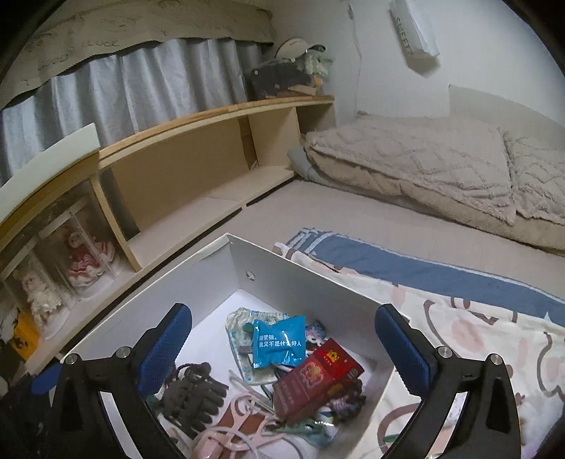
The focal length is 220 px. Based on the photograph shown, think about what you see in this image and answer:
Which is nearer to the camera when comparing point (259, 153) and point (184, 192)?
point (184, 192)

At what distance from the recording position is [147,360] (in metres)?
0.060

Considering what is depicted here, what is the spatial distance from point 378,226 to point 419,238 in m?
0.108

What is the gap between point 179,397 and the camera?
0.175 meters

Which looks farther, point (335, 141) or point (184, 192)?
point (184, 192)

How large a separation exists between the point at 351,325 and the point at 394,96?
953 mm

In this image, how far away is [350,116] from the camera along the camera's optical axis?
886 mm

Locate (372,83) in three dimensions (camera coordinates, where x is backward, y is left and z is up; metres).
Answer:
(-0.720, -0.390, 0.712)

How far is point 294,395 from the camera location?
0.174 meters

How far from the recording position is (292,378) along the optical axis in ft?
0.650

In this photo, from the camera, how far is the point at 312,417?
0.184m

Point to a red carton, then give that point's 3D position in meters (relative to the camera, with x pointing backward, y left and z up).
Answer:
(316, 380), at (-0.179, -0.031, -0.131)

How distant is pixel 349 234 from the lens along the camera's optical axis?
487 millimetres

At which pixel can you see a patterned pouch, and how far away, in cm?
(240,320), 29.2 cm

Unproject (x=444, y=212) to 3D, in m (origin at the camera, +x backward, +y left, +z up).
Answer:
(-0.479, -0.439, 0.084)

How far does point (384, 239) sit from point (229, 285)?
344 millimetres

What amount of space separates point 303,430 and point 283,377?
6.8 cm

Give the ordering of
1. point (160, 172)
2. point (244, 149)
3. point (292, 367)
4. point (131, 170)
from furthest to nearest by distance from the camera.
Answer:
point (244, 149) → point (160, 172) → point (131, 170) → point (292, 367)

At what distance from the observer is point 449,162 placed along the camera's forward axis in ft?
1.525
